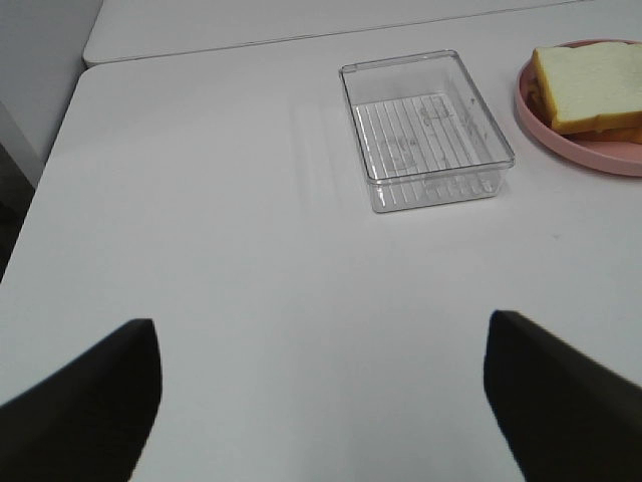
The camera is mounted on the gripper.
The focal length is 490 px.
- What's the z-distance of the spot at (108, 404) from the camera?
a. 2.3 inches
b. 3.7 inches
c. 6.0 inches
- b.
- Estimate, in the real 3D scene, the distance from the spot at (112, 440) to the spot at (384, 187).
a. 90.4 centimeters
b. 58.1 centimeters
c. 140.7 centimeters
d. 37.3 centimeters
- d.
